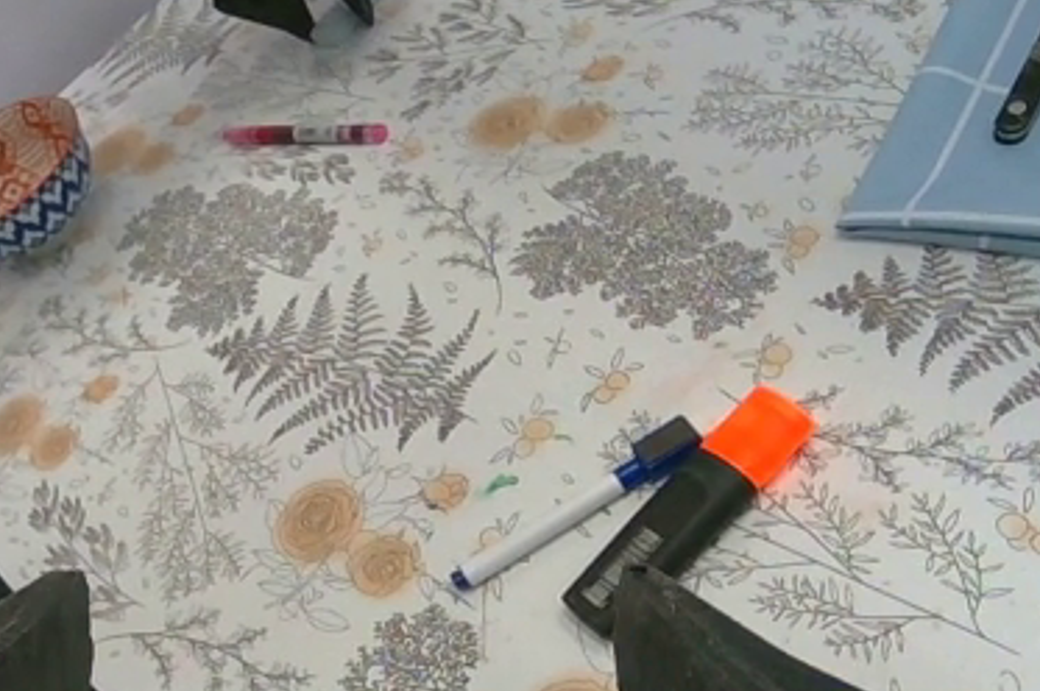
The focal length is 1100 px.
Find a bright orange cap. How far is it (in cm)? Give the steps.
Pixel: (768, 427)
Edges: (733, 413), (789, 459)
Size in the image = √((789 - 733)² + (459 - 413)²) = 72 px
True size ≈ 2.5 cm
Distance = focal length · true size / size in the image = 1100 · 2.5 / 72 = 38.2 cm
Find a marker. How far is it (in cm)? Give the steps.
Pixel: (670, 444)
Edges: (464, 589), (692, 429)
Size in the image = √((692 - 464)² + (589 - 429)²) = 279 px
True size ≈ 10.1 cm
Distance = focal length · true size / size in the image = 1100 · 10.1 / 279 = 39.8 cm
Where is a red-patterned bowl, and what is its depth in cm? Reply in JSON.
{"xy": [12, 151], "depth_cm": 68.6}
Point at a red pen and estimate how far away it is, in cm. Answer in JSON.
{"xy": [271, 135], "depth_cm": 63.3}
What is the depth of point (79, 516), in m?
0.522
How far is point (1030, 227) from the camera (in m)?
0.379
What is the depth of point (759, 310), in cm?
42.6
